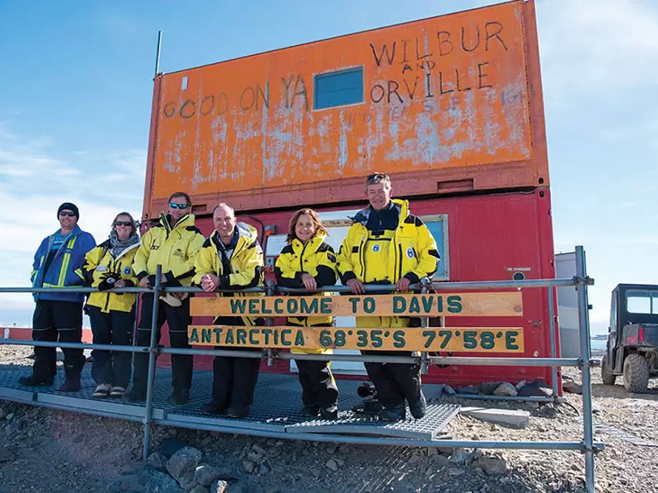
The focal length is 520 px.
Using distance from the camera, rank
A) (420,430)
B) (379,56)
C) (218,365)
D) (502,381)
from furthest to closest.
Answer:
(379,56) → (502,381) → (218,365) → (420,430)

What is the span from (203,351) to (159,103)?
18.6 feet

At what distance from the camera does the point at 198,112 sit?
810 centimetres

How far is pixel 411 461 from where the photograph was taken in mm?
3596

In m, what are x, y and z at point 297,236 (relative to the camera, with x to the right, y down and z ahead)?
(-0.24, -0.08, 4.07)

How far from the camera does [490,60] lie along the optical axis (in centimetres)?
657

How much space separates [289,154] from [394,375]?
440 centimetres

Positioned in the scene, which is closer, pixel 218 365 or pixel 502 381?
pixel 218 365

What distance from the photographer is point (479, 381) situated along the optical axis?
20.1ft

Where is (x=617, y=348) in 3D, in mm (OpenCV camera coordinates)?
(5482, 1940, 9903)

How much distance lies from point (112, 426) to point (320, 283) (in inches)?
89.8

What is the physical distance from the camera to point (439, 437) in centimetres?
373

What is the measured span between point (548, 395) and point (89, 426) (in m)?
4.59

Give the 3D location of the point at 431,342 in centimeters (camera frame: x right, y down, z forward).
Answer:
(68, 64, 348)

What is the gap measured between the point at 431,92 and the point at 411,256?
12.2 feet

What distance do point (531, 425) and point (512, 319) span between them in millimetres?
1467

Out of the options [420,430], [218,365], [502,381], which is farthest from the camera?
[502,381]

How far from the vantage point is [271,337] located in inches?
153

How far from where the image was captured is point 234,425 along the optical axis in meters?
3.80

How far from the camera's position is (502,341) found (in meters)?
3.37

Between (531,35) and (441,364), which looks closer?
(441,364)

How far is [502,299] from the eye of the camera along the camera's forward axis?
3.36 m
